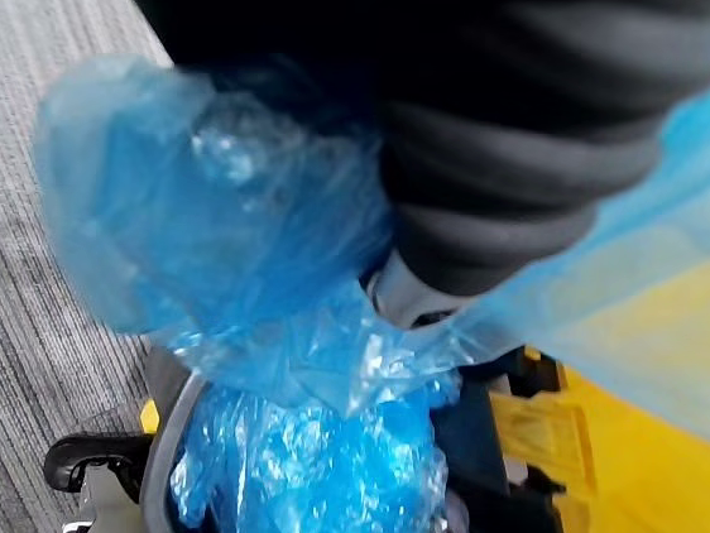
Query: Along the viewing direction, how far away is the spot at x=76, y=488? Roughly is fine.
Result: about 18 inches
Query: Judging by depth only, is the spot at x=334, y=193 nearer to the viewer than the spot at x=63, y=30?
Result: yep
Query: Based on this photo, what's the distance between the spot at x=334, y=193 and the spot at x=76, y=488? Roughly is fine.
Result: about 23 inches
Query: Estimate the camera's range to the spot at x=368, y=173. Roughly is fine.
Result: about 3 inches
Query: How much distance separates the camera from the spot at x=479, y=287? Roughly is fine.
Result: about 3 inches
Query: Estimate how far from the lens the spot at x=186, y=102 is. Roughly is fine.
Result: about 3 inches
